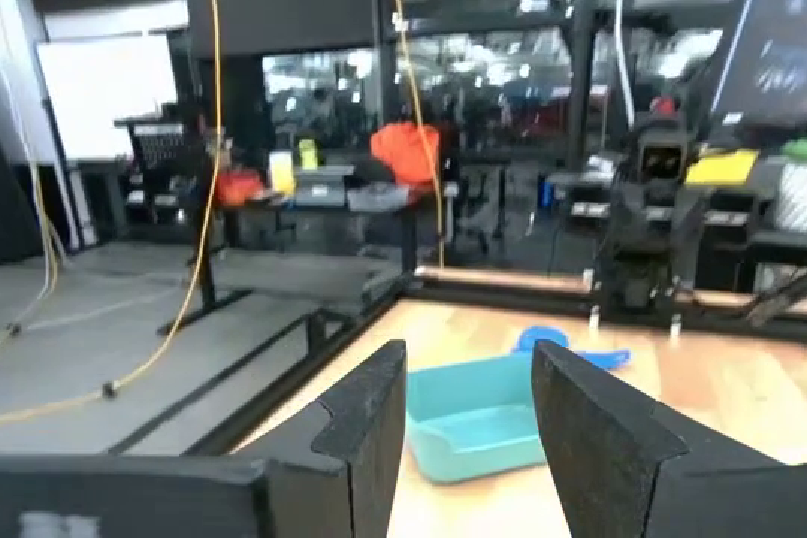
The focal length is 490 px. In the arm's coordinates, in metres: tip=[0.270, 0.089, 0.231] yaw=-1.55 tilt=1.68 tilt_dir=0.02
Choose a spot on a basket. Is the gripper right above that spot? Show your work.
Basket: pixel (462, 419)
Going straight down, the gripper lands: below the picture
Offset right in the picture ≈ 0.028 m
Offset up in the picture ≈ 0.331 m
Picture right, in the arm's axes = (cos(yaw), sin(yaw)) = (cos(-1.55), sin(-1.55)) = (0.021, -1.000)
Picture up, in the arm's axes = (-sin(yaw), cos(yaw)) = (1.000, 0.021)
Move = offset right × picture right + offset up × picture up = 0.028 × (0.021, -1.000) + 0.331 × (1.000, 0.021) = (0.332, -0.021) m
New position = tip + move = (0.270, 0.089) + (0.332, -0.021) = (0.602, 0.068) m
Length of the move = √(0.332² + (-0.021)²) = 0.333 m
Lined up (within 0.02 m)? 0.333 ≥ 0.02, so no
